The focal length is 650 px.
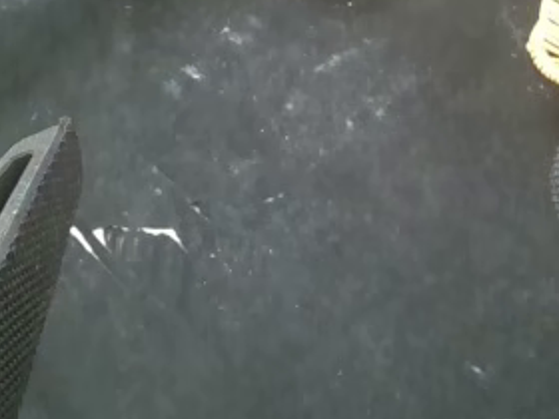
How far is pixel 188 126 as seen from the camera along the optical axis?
1.247 ft

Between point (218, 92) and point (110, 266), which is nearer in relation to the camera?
point (110, 266)

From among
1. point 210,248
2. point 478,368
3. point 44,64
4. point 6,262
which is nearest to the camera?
point 6,262

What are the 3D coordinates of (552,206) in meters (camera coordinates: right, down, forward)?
(0.129, -0.002, 0.308)

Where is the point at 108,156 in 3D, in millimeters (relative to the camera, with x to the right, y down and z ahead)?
(-103, -32, 387)

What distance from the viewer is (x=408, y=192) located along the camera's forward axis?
1.080ft

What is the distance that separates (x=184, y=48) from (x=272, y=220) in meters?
0.14

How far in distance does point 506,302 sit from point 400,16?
17.4 cm

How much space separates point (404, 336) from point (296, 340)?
5.1cm

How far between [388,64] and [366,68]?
0.041 feet

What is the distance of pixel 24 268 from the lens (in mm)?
101

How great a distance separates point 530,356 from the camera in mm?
286

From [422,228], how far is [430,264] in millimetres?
19

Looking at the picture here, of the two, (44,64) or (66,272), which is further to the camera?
(44,64)

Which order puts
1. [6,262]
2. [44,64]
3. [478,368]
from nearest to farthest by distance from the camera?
1. [6,262]
2. [478,368]
3. [44,64]

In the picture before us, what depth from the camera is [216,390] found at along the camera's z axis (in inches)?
12.43

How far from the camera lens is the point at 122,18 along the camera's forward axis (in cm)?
42.8

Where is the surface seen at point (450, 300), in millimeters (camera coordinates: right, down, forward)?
(79, 42, 304)

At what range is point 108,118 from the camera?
398mm

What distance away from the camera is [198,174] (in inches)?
14.39

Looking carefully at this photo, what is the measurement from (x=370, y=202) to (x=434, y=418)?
10.7cm

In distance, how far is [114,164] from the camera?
38.4cm

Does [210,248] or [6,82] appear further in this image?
[6,82]
